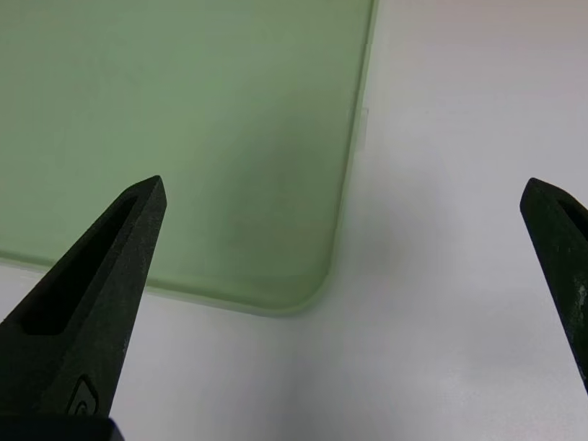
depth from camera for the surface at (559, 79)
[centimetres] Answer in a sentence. From the viewpoint of this photo, the surface at (559, 79) is 27.9 centimetres away.
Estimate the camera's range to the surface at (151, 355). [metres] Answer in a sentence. Along the camera's viewing axis, the surface at (151, 355) is 0.296 metres out.
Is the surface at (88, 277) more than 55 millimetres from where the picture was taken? Yes
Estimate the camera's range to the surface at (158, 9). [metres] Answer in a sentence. From where the picture was taken, the surface at (158, 9) is about 0.353 metres away.
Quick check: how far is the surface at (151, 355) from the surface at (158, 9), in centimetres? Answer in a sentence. Measured in 3D, the distance from the surface at (151, 355) to the surface at (158, 9) is 25.1 centimetres.
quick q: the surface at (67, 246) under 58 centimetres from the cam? Yes
